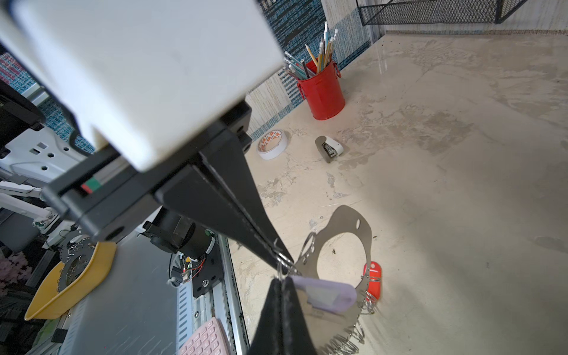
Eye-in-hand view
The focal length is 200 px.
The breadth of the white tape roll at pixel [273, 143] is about nine centimetres.
